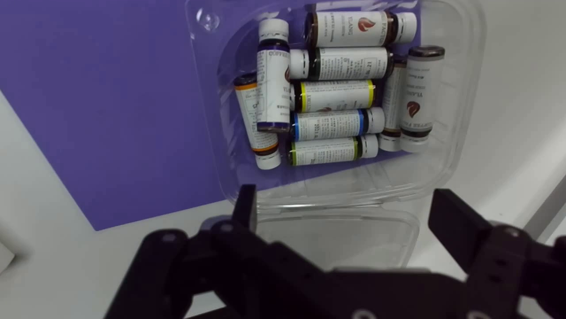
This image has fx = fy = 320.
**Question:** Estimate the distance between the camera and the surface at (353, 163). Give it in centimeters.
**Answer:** The z-distance from the camera to the surface at (353, 163) is 30.9 cm.

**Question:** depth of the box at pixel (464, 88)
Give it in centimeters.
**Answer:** The estimated depth of the box at pixel (464, 88) from the camera is 25.7 cm.

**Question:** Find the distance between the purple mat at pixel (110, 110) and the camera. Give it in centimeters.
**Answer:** Seen from the camera, the purple mat at pixel (110, 110) lies at a depth of 26.3 cm.

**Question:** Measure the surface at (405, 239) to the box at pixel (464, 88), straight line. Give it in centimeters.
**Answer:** The 3D distance between the surface at (405, 239) and the box at pixel (464, 88) comes to 18.8 cm.

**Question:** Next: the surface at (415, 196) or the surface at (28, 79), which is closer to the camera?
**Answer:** In the comparison between the surface at (415, 196) and the surface at (28, 79), the closer to the camera is the surface at (28, 79).

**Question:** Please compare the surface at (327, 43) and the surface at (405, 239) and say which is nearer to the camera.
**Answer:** Comparing the surface at (327, 43) and the surface at (405, 239), the smaller distance from the camera belongs to the surface at (327, 43).

